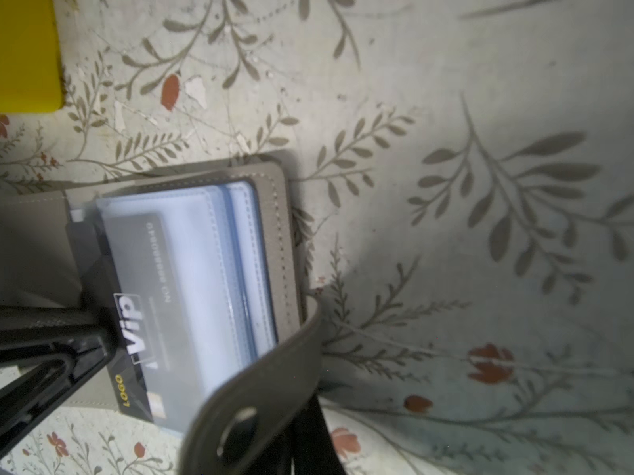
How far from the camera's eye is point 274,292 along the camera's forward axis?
8.4 cm

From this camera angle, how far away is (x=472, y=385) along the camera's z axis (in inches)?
3.28

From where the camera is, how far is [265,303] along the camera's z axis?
8.4 cm

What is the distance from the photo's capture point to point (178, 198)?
3.13 inches

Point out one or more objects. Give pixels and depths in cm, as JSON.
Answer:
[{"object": "tabletop", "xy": [463, 123], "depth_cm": 6.8}, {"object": "open card holder", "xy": [22, 242], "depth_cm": 11.1}]

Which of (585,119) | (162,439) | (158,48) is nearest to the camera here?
(585,119)

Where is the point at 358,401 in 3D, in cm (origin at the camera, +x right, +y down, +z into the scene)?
(1.4, 5.3, 9.5)

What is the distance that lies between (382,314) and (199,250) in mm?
61

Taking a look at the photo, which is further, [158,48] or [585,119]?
[158,48]

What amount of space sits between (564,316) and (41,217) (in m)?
0.18

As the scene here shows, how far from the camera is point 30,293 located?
11.8 centimetres

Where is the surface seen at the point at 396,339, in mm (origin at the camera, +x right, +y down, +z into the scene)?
(24, 30, 86)

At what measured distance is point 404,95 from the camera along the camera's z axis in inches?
2.75

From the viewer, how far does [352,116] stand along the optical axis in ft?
0.24

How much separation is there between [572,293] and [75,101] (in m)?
0.17

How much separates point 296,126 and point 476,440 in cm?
10.5

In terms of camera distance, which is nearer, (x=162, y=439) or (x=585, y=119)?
(x=585, y=119)

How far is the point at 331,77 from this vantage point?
73 mm
